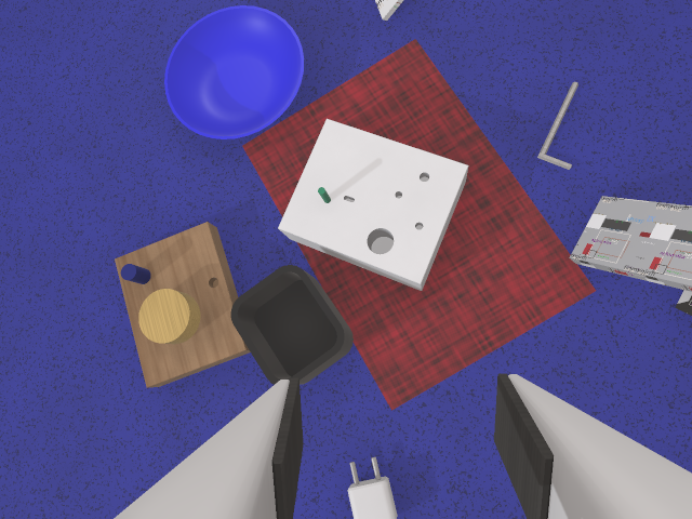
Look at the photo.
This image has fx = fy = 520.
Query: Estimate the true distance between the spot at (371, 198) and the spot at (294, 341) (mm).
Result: 148 mm
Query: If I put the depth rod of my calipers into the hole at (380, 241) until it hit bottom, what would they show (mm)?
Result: 31 mm
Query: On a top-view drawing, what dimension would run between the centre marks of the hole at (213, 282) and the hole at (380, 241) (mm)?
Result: 161 mm
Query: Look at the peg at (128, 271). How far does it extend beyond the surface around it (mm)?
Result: 26 mm
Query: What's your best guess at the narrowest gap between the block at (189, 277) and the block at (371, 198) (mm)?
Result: 66 mm
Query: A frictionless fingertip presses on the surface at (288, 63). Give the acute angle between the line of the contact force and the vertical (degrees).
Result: 35 deg
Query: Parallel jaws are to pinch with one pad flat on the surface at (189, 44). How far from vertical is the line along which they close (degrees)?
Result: 52 deg
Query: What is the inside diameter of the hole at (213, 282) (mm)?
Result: 10 mm
